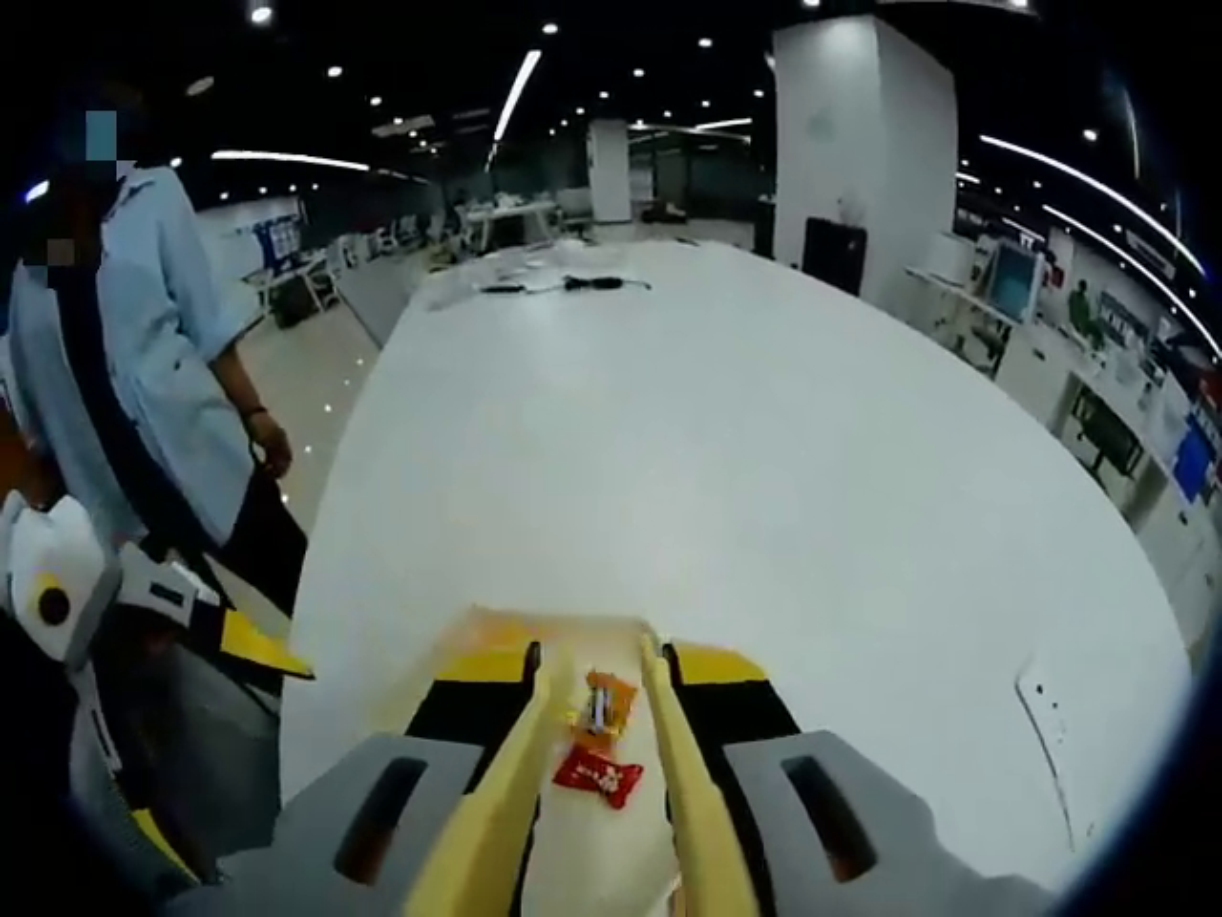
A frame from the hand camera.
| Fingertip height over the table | 0.136m |
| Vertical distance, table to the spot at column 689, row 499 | 0.000m |
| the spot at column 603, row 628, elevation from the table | 0.026m |
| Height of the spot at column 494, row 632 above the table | 0.030m |
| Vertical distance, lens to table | 0.263m |
